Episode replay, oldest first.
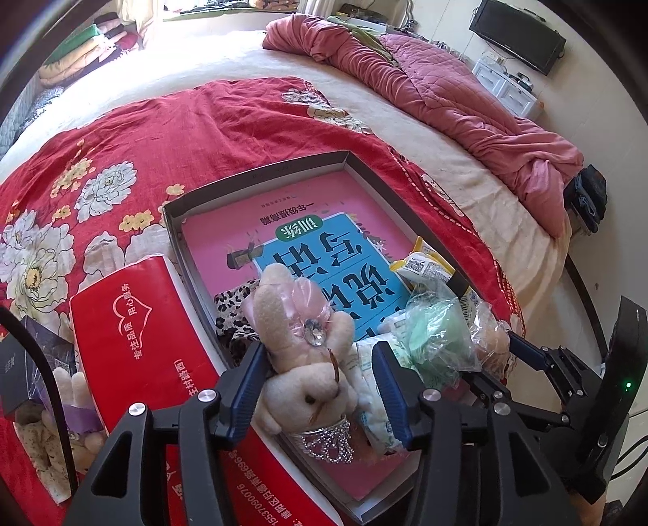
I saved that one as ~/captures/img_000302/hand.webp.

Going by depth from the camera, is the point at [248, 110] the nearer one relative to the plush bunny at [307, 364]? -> no
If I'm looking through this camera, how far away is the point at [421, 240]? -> 9 inches
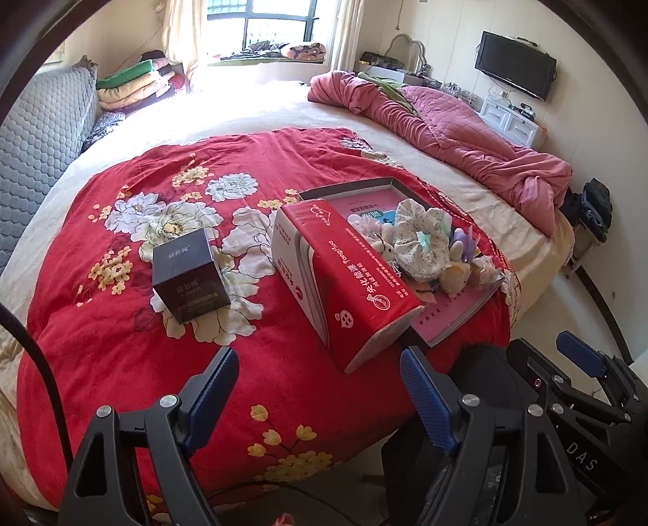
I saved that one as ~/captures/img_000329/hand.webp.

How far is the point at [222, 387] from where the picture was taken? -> 4 inches
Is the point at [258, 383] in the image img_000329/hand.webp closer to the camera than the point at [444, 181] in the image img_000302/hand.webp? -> yes
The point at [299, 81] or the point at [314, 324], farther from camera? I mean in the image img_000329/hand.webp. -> the point at [299, 81]
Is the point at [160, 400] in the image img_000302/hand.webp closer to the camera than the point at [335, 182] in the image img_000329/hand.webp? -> yes
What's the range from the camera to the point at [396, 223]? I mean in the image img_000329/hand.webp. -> 12 inches
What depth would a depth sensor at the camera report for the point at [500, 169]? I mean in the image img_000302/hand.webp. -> 17 inches
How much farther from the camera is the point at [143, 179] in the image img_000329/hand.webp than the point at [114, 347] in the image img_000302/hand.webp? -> 14 inches
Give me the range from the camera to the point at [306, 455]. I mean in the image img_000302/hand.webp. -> 6 inches
